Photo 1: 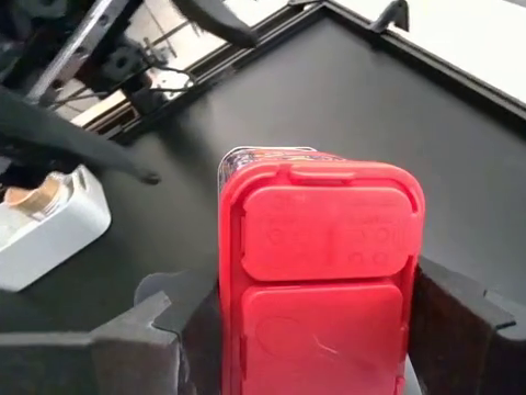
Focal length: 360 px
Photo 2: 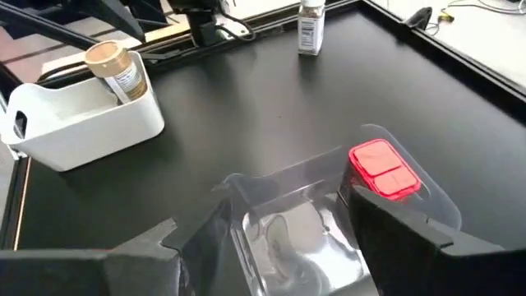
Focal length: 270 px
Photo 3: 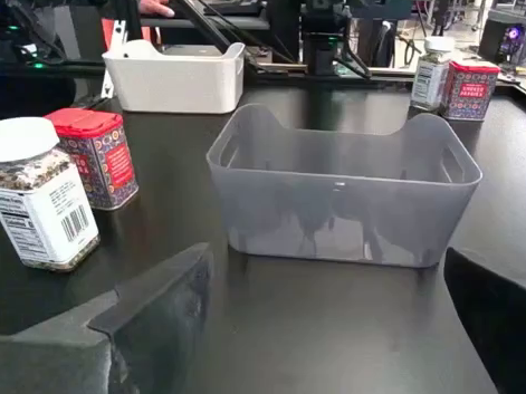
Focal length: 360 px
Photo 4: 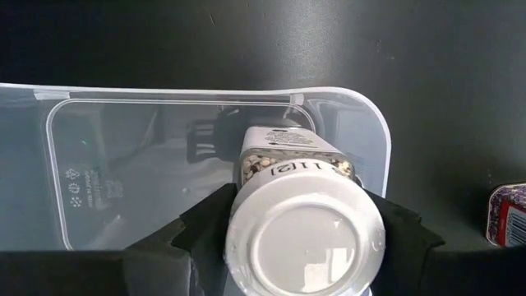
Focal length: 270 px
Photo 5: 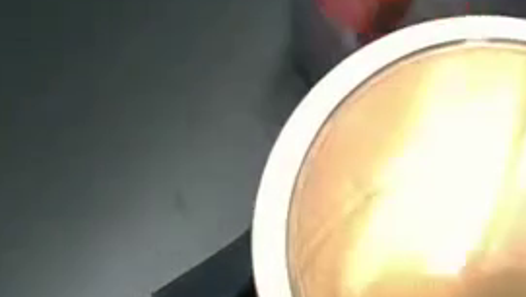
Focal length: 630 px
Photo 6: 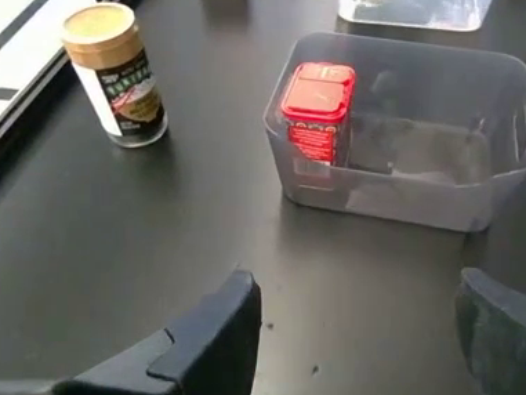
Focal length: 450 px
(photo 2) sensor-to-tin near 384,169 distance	278 millimeters
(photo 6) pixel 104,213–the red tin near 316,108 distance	206 millimeters
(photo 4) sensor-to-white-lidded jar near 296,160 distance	83 millimeters
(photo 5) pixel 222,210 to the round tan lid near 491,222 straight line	287 millimeters
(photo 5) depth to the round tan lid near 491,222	74 millimeters
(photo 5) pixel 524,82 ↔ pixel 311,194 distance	31 millimeters
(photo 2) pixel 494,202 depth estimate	340 millimeters
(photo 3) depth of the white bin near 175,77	574 millimeters
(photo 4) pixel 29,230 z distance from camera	200 millimeters
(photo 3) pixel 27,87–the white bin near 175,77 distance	411 millimeters
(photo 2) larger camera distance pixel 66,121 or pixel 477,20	pixel 477,20
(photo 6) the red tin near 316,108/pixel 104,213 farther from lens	pixel 104,213
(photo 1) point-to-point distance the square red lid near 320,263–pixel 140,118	657 millimeters
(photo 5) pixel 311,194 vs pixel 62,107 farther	pixel 62,107
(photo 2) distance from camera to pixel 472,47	537 millimeters
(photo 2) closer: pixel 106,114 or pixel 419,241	pixel 419,241
